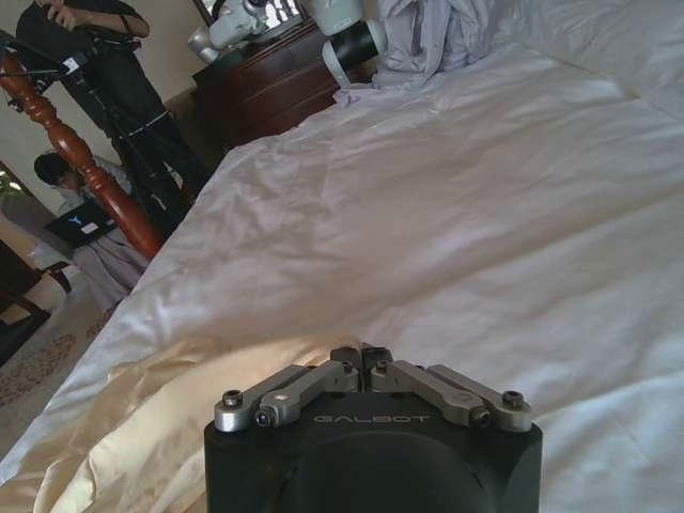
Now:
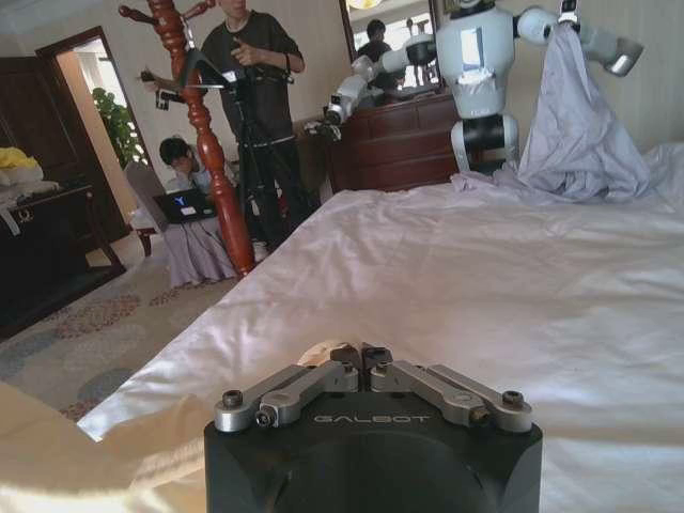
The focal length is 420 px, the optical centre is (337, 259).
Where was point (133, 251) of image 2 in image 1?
[51, 293]
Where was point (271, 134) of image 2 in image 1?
[144, 116]
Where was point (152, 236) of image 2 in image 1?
[65, 270]
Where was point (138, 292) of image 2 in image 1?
[70, 330]
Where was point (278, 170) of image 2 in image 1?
[163, 151]
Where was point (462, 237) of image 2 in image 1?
[356, 144]
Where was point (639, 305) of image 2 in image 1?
[525, 135]
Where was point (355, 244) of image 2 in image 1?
[256, 188]
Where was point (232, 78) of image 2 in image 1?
[73, 66]
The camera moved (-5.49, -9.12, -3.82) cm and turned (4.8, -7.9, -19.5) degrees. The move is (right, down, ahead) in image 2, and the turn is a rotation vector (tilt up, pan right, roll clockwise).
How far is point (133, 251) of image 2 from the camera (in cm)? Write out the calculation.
In image 1: (51, 293)
Lens distortion: small
Without the rotation = (51, 293) rotated by (-4.8, 7.9, 19.5) degrees = (127, 243)
Shift in y = 243 − 251 = -8 px, too small to triangulate
Estimated depth ≈ 425.3 cm
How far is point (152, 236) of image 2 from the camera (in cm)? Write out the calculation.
In image 1: (65, 270)
Lens distortion: small
Without the rotation = (65, 270) rotated by (-4.8, 7.9, 19.5) degrees = (146, 227)
Shift in y = 227 − 236 = -9 px, too small to triangulate
Estimated depth ≈ 420.1 cm
